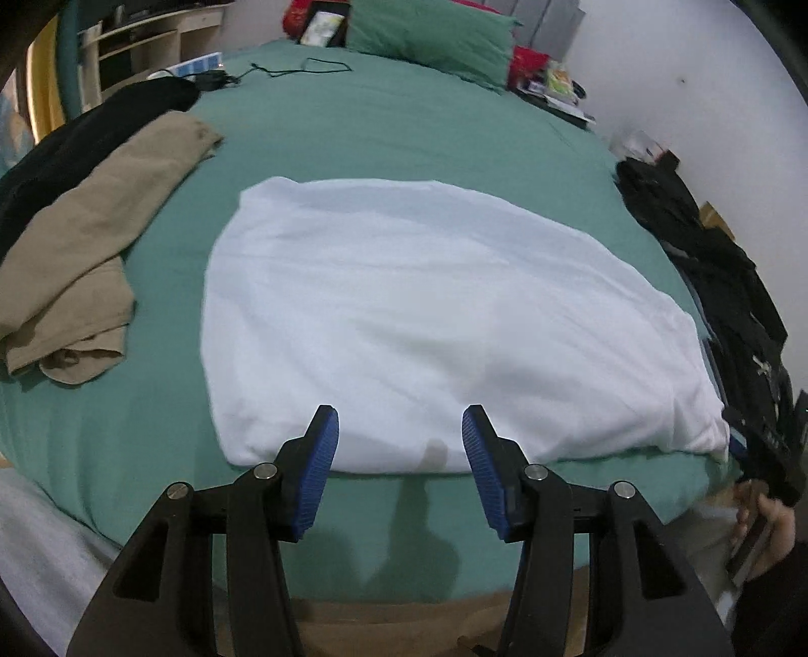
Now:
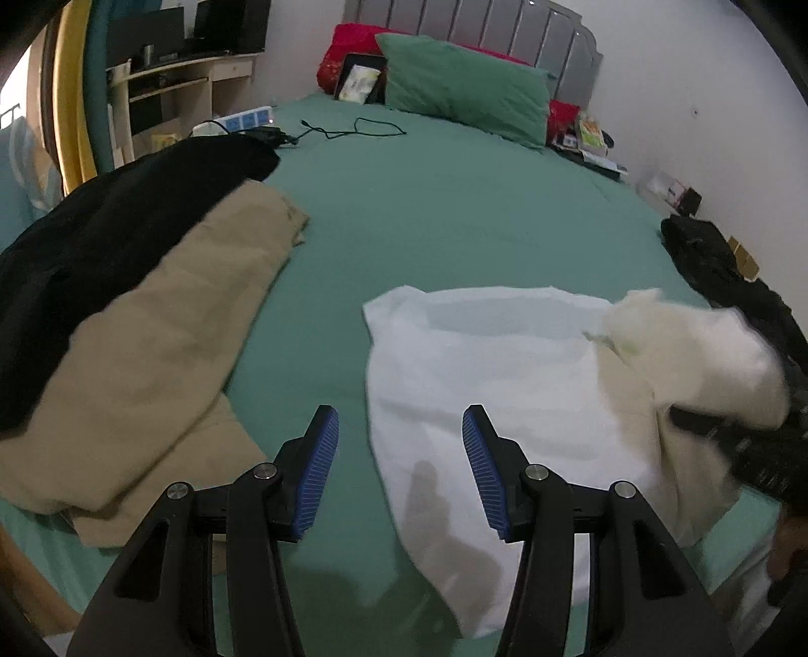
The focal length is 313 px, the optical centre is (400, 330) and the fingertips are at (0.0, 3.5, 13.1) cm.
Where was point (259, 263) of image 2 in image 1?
[168, 169]
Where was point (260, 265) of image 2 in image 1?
[169, 171]
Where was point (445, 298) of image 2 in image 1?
[317, 186]
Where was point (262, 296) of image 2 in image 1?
[167, 194]
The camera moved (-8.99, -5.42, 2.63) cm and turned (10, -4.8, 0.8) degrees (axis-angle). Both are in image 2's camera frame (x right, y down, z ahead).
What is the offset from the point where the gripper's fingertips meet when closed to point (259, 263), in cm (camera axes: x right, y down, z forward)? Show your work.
Same point in image 1: (168, 169)
Lens distortion: too large to triangulate
Depth by eye ≈ 19.0 cm
Right of the camera ≈ -9.4 cm
Down from the camera ≈ -4.5 cm
Offset = (right, down, depth) − fingertips = (-9.4, -4.5, 19.0) − (0.0, 3.5, 13.1) = (-9.4, -8.0, 5.9) cm
Between the fingers? no
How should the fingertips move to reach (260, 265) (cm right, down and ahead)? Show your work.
Same point in image 1: (169, 171)
Lens distortion: too large to triangulate
Depth by eye ≈ 19.0 cm
Right of the camera ≈ -9.3 cm
Down from the camera ≈ -4.4 cm
Offset = (right, down, depth) − fingertips = (-9.3, -4.4, 19.0) − (0.0, 3.5, 13.1) = (-9.3, -7.9, 5.9) cm
Between the fingers? no
